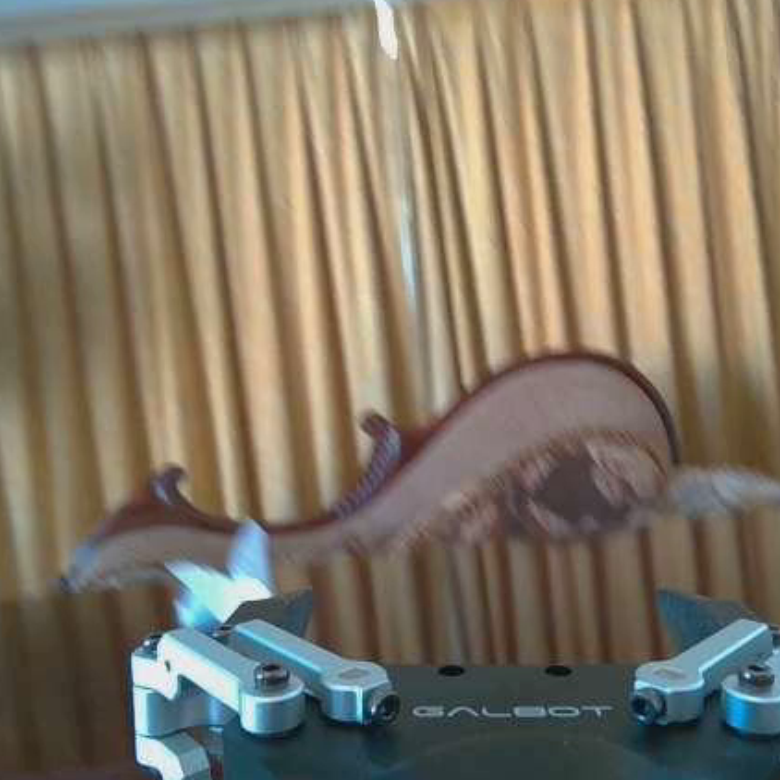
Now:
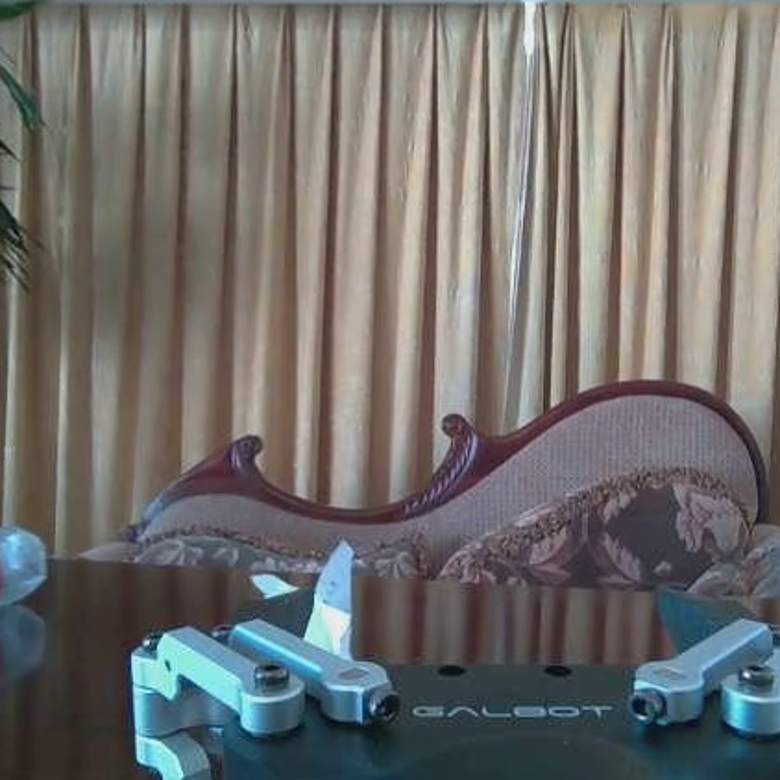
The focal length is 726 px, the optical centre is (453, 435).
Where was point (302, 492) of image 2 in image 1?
[234, 513]
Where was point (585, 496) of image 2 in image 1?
[506, 470]
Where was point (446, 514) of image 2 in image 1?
[378, 510]
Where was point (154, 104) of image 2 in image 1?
[17, 149]
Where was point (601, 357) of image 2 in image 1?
[506, 337]
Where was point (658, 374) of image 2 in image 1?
[562, 345]
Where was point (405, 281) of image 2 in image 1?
[304, 292]
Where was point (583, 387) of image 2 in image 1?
[494, 369]
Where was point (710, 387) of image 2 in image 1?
[611, 349]
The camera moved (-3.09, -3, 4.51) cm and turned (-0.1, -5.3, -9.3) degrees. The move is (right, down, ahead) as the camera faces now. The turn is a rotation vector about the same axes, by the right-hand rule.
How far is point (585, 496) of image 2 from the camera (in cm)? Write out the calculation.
Same point in image 1: (506, 470)
Lens distortion: small
Corrected for the turn = (506, 470) rotated by (0.1, 5.3, 9.3) degrees = (568, 483)
Parallax in x = 568 - 585 = -17 px
Pixels from centre = 568 - 453 = 115 px
Depth = (focal length * move right - pixels from centre * move ahead) / parallax = (726 * (-3.09) - 115 * 4.51) / (-17) = (-2243.34 - 518.65) / (-17) = -2761.99 / (-17) = 162.5 cm
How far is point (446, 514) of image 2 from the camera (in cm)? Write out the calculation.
Same point in image 1: (378, 510)
Lens distortion: small
Corrected for the turn = (378, 510) rotated by (0.1, 5.3, 9.3) degrees = (434, 501)
Parallax in y = 501 - 514 = -13 px
Pixels from centre = 501 - 435 = 66 px
Depth = (focal length * move down - pixels from centre * move ahead) / parallax = (726 * (-3) - 66 * 4.51) / (-13) = (-2178 - 297.66) / (-13) = -2475.66 / (-13) = 190.4 cm
